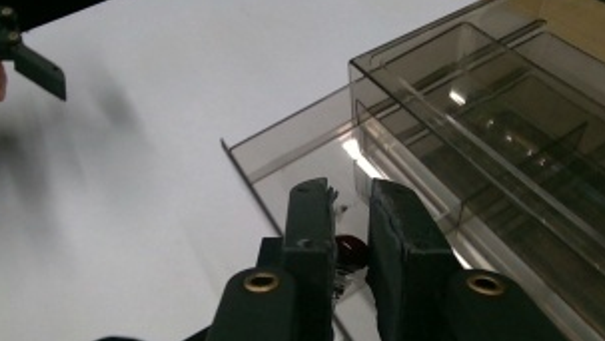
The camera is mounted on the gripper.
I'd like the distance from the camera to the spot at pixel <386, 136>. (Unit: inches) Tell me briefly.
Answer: Along the camera's viewing axis, the spot at pixel <386, 136> is 7.9 in out.
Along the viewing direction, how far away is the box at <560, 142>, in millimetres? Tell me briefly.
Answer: The range from the camera to the box at <560, 142> is 176 mm.
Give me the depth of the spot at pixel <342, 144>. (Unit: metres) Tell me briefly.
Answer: The range from the camera to the spot at pixel <342, 144> is 0.223 m.
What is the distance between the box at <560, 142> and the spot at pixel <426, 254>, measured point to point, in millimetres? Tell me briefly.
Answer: The distance from the box at <560, 142> to the spot at pixel <426, 254> is 134 mm.
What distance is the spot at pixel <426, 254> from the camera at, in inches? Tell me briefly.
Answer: The range from the camera to the spot at pixel <426, 254> is 2.9 in.
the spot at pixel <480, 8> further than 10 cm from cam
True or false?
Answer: True.
